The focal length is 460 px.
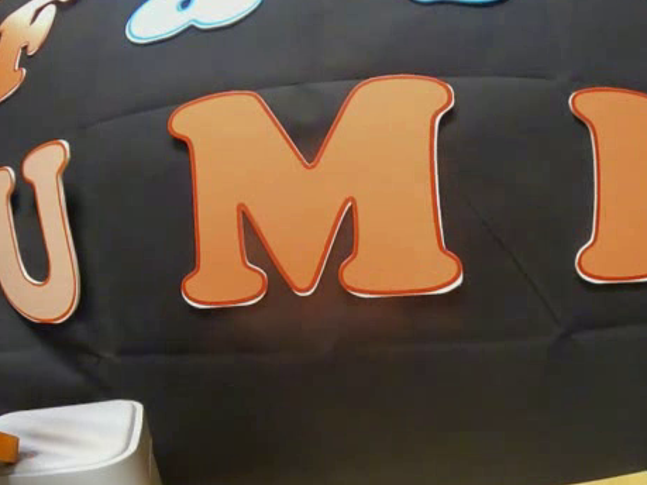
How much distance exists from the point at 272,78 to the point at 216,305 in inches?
14.39

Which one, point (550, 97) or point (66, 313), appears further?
point (66, 313)

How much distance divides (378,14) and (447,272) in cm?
43.2

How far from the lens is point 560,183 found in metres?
0.557

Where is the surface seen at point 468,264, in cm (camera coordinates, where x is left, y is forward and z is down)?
(-19.1, 57.9, 3.0)

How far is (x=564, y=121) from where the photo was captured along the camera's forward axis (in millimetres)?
552

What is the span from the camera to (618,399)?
562 millimetres

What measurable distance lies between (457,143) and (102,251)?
21.40 inches

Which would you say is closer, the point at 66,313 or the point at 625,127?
the point at 625,127

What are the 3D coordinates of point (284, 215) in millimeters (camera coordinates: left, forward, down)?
(52, 598, -42)

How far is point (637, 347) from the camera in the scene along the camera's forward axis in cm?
55.3

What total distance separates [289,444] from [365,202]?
422 millimetres

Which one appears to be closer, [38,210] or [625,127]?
[625,127]

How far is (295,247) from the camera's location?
23.62 inches

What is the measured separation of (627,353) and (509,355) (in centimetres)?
19.9

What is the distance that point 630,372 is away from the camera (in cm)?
55.7

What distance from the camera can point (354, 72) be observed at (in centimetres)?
58.4

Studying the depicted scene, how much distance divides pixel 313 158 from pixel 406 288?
0.752 ft

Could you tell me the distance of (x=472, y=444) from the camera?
594 mm

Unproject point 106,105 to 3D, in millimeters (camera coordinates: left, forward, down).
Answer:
(348, 636, -259)

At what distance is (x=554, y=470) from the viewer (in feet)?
1.905
